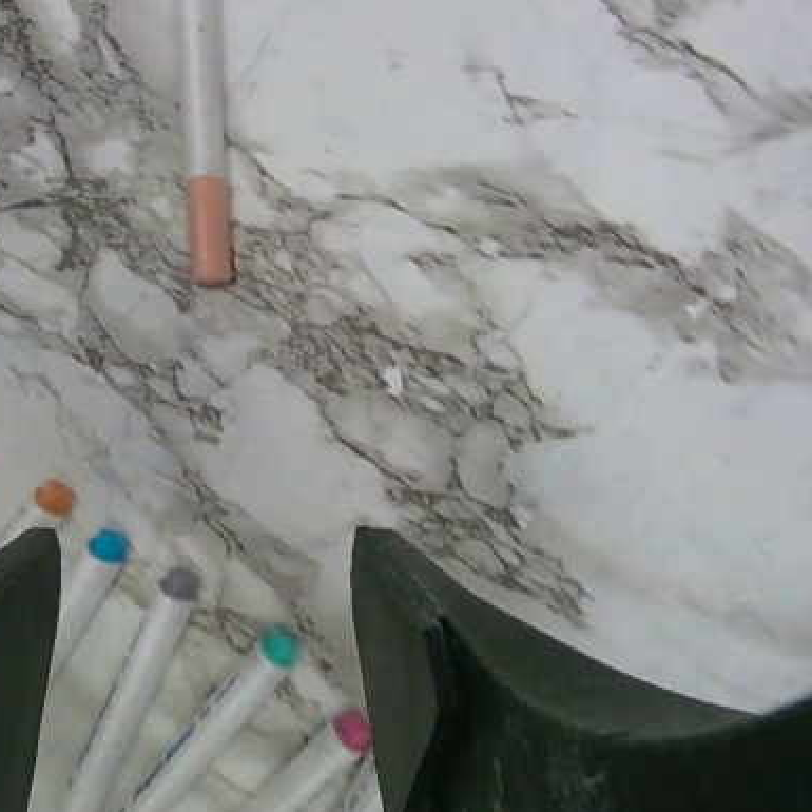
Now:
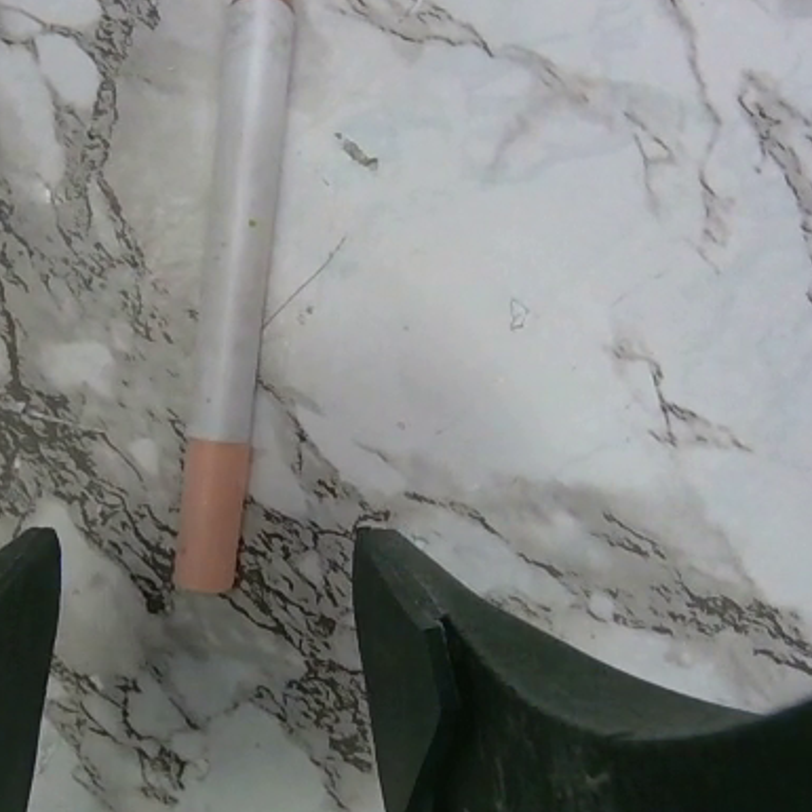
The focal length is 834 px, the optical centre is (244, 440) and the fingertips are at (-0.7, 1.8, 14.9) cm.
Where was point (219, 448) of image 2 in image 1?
[206, 180]
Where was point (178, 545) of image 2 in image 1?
[189, 255]
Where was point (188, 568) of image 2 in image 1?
[200, 266]
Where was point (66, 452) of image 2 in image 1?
[110, 216]
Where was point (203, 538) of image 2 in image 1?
[206, 240]
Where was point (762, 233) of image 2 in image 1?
out of view
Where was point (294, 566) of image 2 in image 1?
[271, 261]
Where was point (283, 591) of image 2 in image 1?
[267, 280]
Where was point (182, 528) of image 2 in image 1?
[192, 244]
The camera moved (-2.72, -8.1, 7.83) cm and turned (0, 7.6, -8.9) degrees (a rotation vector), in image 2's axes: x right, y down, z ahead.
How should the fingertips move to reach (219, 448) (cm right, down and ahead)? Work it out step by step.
Same point in image 1: (206, 180)
Lens distortion: small
Without the rotation = (206, 180) rotated by (0, -7.6, 8.9) degrees = (136, 166)
Parallax in y = 166 - 448 = -282 px
Pixels from centre = 166 - 440 = -274 px
Depth = (focal length * move down - pixels from centre * move ahead) / parallax = (834 * (-8.1) - (-274) * 7.83) / (-282) = (-6755.4 - (-2145.42)) / (-282) = -4609.98 / (-282) = 16.3 cm
Right of the camera = (x - centre x) * depth / focal length = (219 - 244) * 16.3 / 834 = -0.5 cm
Down from the camera = (y - centre y) * depth / focal length = (448 - 440) * 16.3 / 834 = 0.2 cm
Offset = (right, down, depth) - fingertips = (-0.5, 0.2, 16.3) - (-0.7, 1.8, 14.9) = (0.2, -1.6, 1.4) cm
Between the fingers? no
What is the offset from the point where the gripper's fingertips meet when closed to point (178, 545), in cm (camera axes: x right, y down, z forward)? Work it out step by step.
Same point in image 1: (189, 255)
Lens distortion: small
Without the rotation = (189, 255) rotated by (0, -7.6, 8.9) degrees = (107, 237)
Parallax in y = 237 - 545 = -308 px
Pixels from centre = 237 - 440 = -203 px
Depth = (focal length * move down - pixels from centre * move ahead) / parallax = (834 * (-8.1) - (-203) * 7.83) / (-308) = (-6755.4 - (-1589.49)) / (-308) = -5165.91 / (-308) = 16.8 cm
Right of the camera = (x - centre x) * depth / focal length = (178 - 244) * 16.8 / 834 = -1.3 cm
Down from the camera = (y - centre y) * depth / focal length = (545 - 440) * 16.8 / 834 = 2.1 cm
Offset = (right, down, depth) - fingertips = (-1.3, 2.1, 16.8) - (-0.7, 1.8, 14.9) = (-0.6, 0.3, 1.9) cm
Between the fingers? maybe
